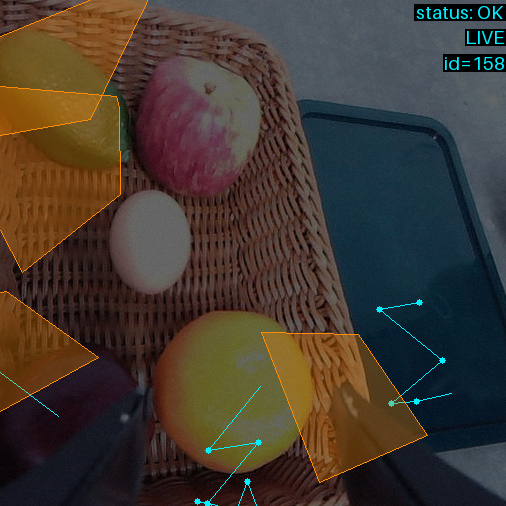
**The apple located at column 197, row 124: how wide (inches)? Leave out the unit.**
2.6

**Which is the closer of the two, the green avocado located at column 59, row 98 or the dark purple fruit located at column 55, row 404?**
dark purple fruit

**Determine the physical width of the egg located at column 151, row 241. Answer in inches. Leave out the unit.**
1.7

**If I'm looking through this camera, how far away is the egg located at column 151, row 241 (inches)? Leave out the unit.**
10.6

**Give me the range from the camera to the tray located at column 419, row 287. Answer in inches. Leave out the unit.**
15.2

